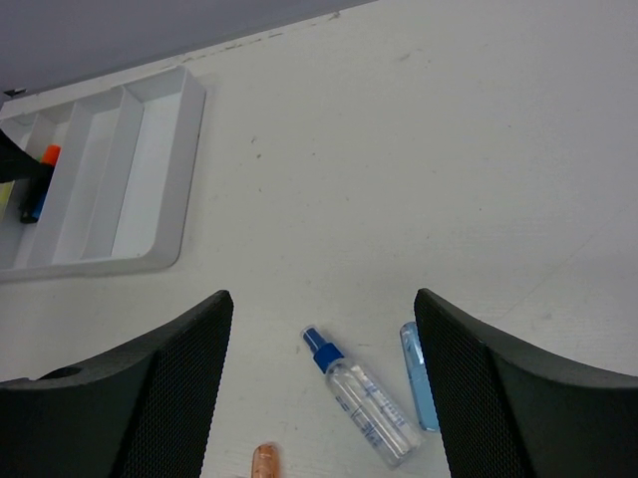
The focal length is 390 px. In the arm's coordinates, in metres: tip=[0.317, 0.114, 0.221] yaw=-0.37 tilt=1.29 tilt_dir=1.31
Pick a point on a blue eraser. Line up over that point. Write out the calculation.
Blue eraser: at (419, 378)
Where the gripper would land: (413, 354)
Error right in the image ≈ 0.003 m
Error up in the image ≈ -0.019 m
Image right, in the arm's axes = (cos(yaw), sin(yaw)) = (cos(-0.37), sin(-0.37)) = (0.932, -0.362)
Image up, in the arm's axes = (-sin(yaw), cos(yaw)) = (0.362, 0.932)
Move = error right × image right + error up × image up = 0.003 × (0.932, -0.362) + (-0.019) × (0.362, 0.932) = (-0.004, -0.019) m
New position = tip + move = (0.317, 0.114) + (-0.004, -0.019) = (0.313, 0.095) m
Length of the move = √((-0.004)² + (-0.019)²) = 0.019 m
Lined up already (within 0.02 m)? 0.019 < 0.02, so yes
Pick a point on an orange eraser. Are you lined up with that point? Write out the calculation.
Orange eraser: at (263, 461)
Where the gripper would land: (413, 354)
Error right in the image ≈ -0.134 m
Error up in the image ≈ -0.083 m
Image right, in the arm's axes = (cos(yaw), sin(yaw)) = (cos(-0.37), sin(-0.37)) = (0.932, -0.362)
Image up, in the arm's axes = (-sin(yaw), cos(yaw)) = (0.362, 0.932)
Move = error right × image right + error up × image up = -0.134 × (0.932, -0.362) + (-0.083) × (0.362, 0.932) = (-0.155, -0.029) m
New position = tip + move = (0.317, 0.114) + (-0.155, -0.029) = (0.162, 0.085) m
Length of the move = √((-0.155)² + (-0.029)²) = 0.158 m
Lined up (within 0.02 m)? 0.158 ≥ 0.02, so no
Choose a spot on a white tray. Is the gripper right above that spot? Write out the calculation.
White tray: at (184, 174)
Where the gripper would land: (413, 354)
Error right in the image ≈ -0.256 m
Error up in the image ≈ 0.226 m
Image right, in the arm's axes = (cos(yaw), sin(yaw)) = (cos(-0.37), sin(-0.37)) = (0.932, -0.362)
Image up, in the arm's axes = (-sin(yaw), cos(yaw)) = (0.362, 0.932)
Move = error right × image right + error up × image up = -0.256 × (0.932, -0.362) + 0.226 × (0.362, 0.932) = (-0.157, 0.303) m
New position = tip + move = (0.317, 0.114) + (-0.157, 0.303) = (0.160, 0.417) m
Length of the move = √((-0.157)² + 0.303²) = 0.341 m
Lined up (within 0.02 m)? 0.341 ≥ 0.02, so no
